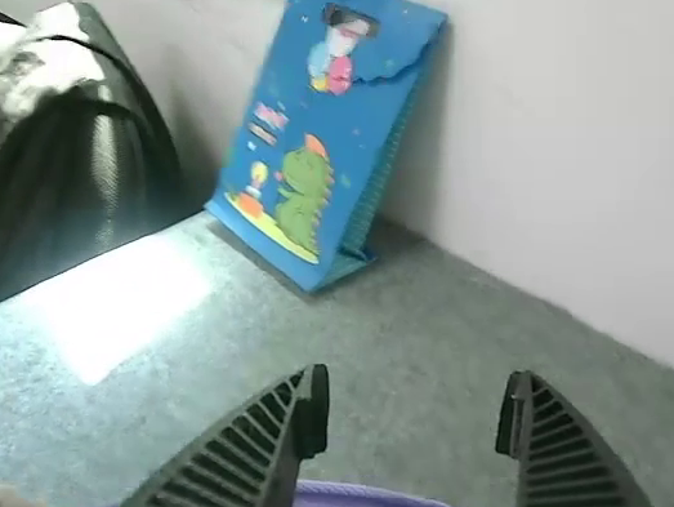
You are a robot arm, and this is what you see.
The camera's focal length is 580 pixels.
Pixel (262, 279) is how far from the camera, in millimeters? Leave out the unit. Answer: 553
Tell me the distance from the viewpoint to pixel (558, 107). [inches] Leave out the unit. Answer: 16.9
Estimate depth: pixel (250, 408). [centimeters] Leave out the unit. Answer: 11.1
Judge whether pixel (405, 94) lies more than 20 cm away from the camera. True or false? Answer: true
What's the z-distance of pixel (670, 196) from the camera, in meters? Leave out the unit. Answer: 0.392
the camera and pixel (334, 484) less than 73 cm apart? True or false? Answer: true
